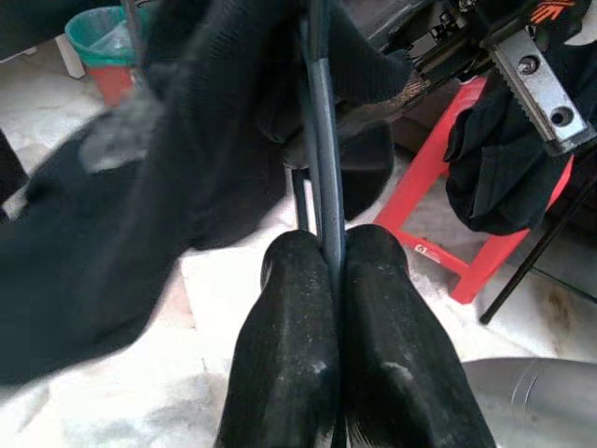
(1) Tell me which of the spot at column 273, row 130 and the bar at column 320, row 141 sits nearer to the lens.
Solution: It's the bar at column 320, row 141.
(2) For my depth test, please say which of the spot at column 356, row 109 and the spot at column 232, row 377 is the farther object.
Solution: The spot at column 356, row 109 is the more distant one.
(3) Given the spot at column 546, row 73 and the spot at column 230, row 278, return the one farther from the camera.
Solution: The spot at column 230, row 278 is farther.
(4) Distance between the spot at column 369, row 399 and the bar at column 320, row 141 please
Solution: Around 0.054 m, point to point.
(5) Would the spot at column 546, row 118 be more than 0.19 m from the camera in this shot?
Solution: no
